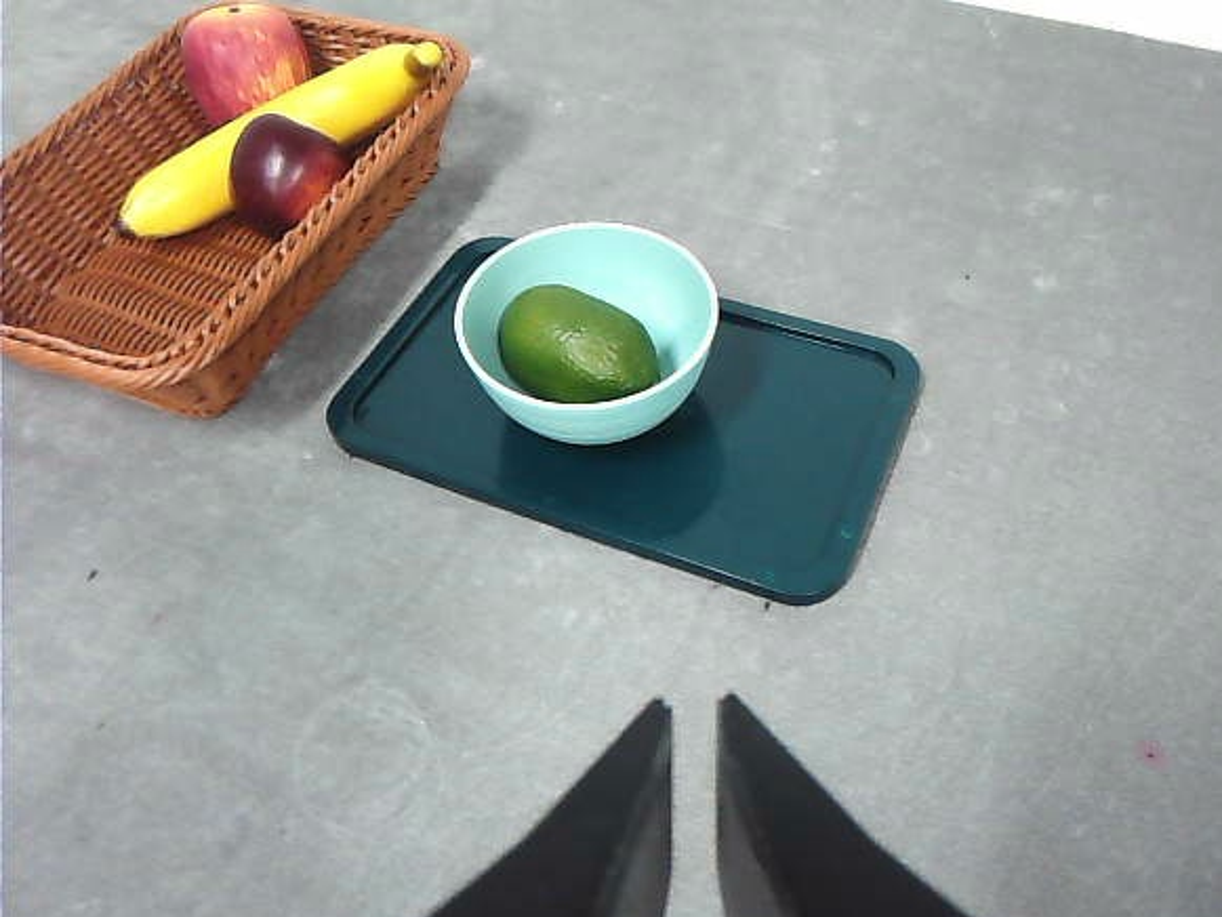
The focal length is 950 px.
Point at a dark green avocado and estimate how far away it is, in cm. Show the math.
Position in the image: (573, 348)
Edges: (499, 343), (653, 343)
Span in pixels = 653 - 499 = 154 px
Real span ≈ 7.3 cm
Depth = focal length · real span / span in pixels = 950 · 7.3 / 154 = 45.0 cm
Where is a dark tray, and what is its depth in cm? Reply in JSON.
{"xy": [800, 495], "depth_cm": 44.0}
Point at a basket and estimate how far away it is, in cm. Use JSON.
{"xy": [127, 295], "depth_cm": 52.1}
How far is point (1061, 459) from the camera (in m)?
0.45
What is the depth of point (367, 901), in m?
0.34
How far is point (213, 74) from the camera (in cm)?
53.4
